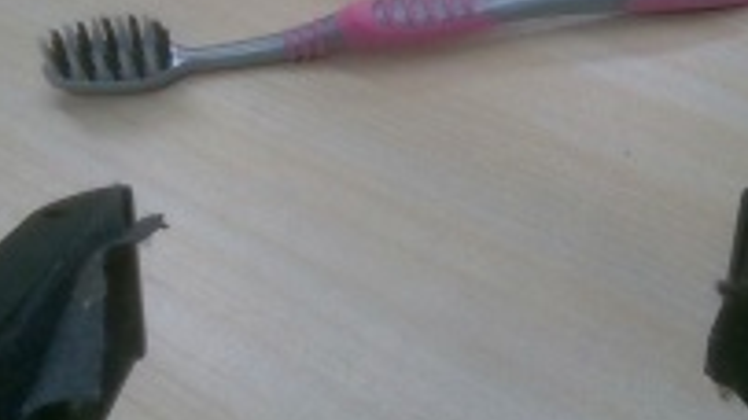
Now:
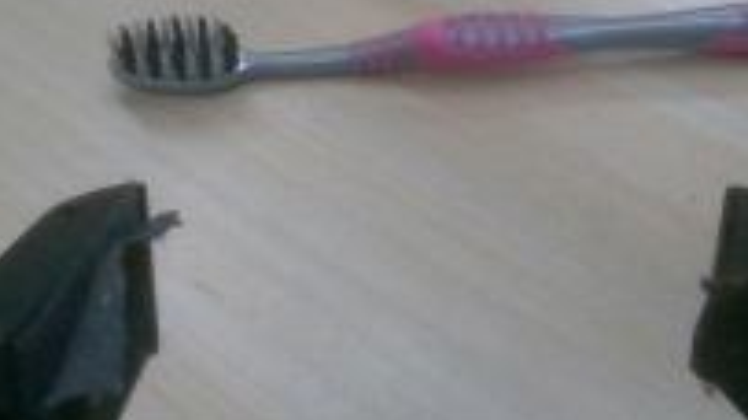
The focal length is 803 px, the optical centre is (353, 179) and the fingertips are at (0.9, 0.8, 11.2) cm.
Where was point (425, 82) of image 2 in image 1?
[359, 63]
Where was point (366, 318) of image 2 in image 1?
[316, 295]
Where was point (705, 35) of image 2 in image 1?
out of view
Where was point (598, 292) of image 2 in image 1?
[542, 251]
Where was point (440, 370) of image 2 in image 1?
[392, 336]
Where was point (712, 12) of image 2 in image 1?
out of view
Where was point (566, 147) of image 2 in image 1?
[501, 115]
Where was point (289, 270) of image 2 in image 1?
[237, 256]
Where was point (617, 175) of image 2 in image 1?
[551, 136]
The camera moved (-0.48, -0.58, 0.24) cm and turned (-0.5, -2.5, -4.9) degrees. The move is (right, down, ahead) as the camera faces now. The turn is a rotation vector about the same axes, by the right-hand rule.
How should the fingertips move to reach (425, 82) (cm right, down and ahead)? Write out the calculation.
Match in image 1: (359, 63)
Lens distortion: small
Corrected for the turn = (359, 63) rotated by (0.5, 2.5, 4.9) degrees = (404, 58)
Shift in y = 58 − 82 = -24 px
Pixels from centre = 58 − 179 = -121 px
Depth = (focal length × move down − pixels from centre × move ahead) ÷ shift = (803 × (-0.58) − (-121) × 0.24) ÷ (-24) = (-465.74 − (-29.04)) ÷ (-24) = -436.7 ÷ (-24) = 18.2 cm
Right of the camera = (x − centre x) × depth ÷ focal length = (425 − 353) × 18.2 ÷ 803 = 1.6 cm
Down from the camera = (y − centre y) × depth ÷ focal length = (82 − 179) × 18.2 ÷ 803 = -2.2 cm
From the fingertips = (right, down, depth) − fingertips = (1.6, -2.2, 18.2) − (0.9, 0.8, 11.2) = (0.7, -3.0, 7.0) cm
Would the fingertips close on that exact spot? no
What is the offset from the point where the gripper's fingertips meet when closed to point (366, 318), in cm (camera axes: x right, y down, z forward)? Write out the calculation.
Match in image 1: (316, 295)
Lens distortion: small
Corrected for the turn = (316, 295) rotated by (0.5, 2.5, 4.9) degrees = (342, 286)
Shift in y = 286 − 318 = -32 px
Pixels from centre = 286 − 179 = 107 px
Depth = (focal length × move down − pixels from centre × move ahead) ÷ shift = (803 × (-0.58) − 107 × 0.24) ÷ (-32) = (-465.74 − 25.68) ÷ (-32) = -491.42 ÷ (-32) = 15.4 cm
Right of the camera = (x − centre x) × depth ÷ focal length = (366 − 353) × 15.4 ÷ 803 = 0.2 cm
Down from the camera = (y − centre y) × depth ÷ focal length = (318 − 179) × 15.4 ÷ 803 = 2.7 cm
From the fingertips = (right, down, depth) − fingertips = (0.2, 2.7, 15.4) − (0.9, 0.8, 11.2) = (-0.7, 1.9, 4.2) cm
Would the fingertips close on that exact spot? no
